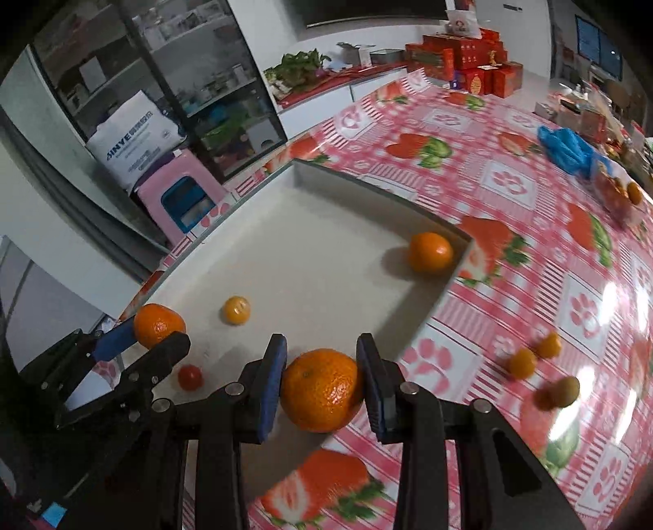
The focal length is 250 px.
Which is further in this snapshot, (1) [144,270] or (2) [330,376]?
(1) [144,270]

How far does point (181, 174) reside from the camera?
0.833 meters

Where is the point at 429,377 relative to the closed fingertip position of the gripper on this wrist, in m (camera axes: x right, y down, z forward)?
(0.076, 0.034, 0.027)

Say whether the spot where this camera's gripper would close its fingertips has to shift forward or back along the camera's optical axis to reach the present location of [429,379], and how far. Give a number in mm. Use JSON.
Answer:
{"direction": "forward", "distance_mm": 26}

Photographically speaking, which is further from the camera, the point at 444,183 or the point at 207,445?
the point at 444,183

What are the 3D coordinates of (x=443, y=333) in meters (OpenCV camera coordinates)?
(0.092, 0.041, 0.169)

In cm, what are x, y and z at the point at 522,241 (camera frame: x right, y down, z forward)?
(19.7, -3.7, 18.4)

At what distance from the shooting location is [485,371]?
145mm

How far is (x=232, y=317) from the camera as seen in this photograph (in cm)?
19.6

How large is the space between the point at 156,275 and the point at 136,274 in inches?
39.73

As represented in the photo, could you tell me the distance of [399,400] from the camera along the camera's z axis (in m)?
0.071

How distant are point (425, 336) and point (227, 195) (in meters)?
0.242

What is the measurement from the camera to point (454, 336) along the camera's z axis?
16.6 centimetres

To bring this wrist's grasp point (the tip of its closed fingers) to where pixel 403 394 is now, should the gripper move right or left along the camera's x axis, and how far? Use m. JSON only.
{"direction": "right", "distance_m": 0.026}

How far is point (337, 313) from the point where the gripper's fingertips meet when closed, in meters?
0.069

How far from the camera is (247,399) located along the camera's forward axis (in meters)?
0.072

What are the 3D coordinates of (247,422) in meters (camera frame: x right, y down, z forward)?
(-0.021, 0.043, 0.064)

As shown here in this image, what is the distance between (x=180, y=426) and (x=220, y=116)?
145.4 centimetres

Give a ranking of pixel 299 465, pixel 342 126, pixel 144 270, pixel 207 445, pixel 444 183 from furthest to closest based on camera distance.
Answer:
pixel 144 270 → pixel 342 126 → pixel 444 183 → pixel 299 465 → pixel 207 445

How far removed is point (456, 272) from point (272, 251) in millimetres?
168

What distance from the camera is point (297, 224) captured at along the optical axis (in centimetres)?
25.5

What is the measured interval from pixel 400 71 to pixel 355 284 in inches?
79.89

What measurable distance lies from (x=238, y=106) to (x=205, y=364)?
4.589 ft

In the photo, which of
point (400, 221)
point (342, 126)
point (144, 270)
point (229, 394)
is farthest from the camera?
point (144, 270)

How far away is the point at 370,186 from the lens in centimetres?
21.4

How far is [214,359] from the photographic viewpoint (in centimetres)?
19.8

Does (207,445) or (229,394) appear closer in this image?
(207,445)
